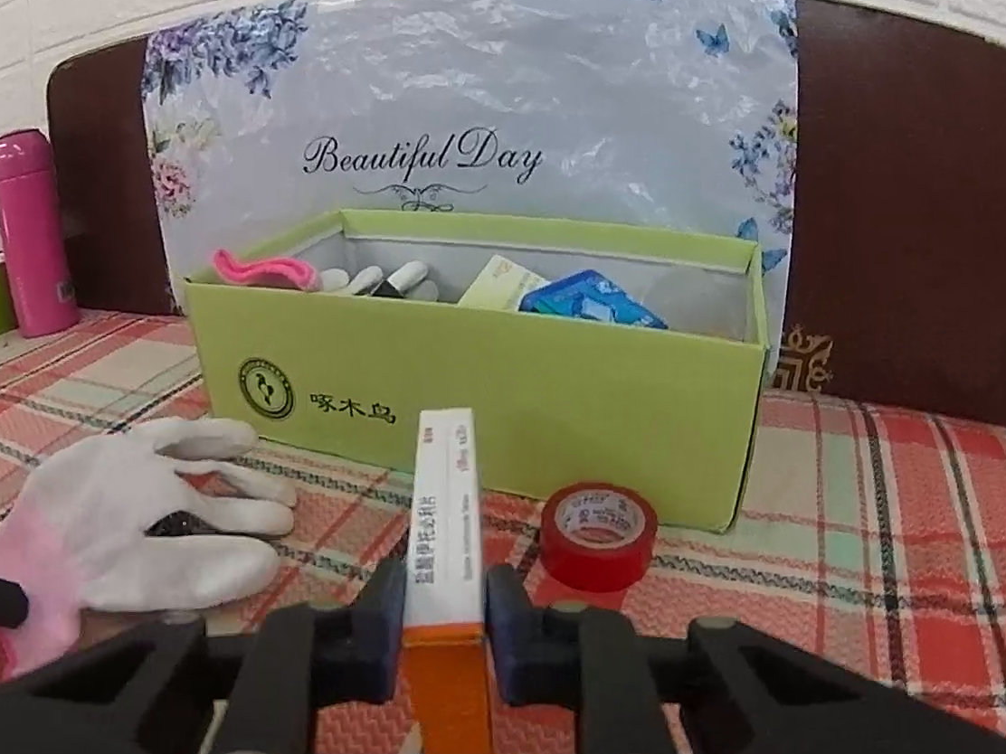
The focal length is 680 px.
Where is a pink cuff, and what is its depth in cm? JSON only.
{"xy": [24, 551], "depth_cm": 22.5}
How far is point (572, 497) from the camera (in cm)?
27.1
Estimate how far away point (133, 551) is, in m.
0.232
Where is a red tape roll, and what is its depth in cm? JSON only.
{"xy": [598, 531], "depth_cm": 25.4}
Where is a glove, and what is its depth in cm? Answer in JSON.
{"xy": [70, 543], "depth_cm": 22.9}
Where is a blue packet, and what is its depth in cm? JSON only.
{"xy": [587, 294], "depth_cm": 28.6}
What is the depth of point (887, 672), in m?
0.193
